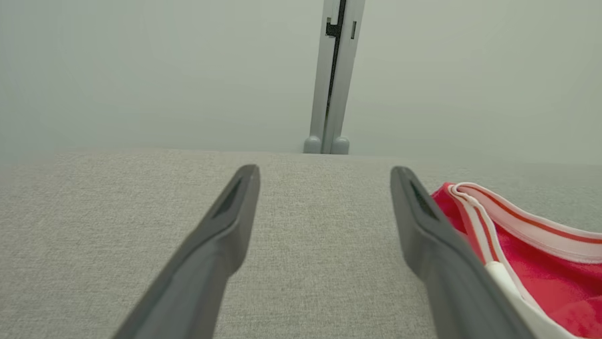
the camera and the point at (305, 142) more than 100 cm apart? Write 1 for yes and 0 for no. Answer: 0
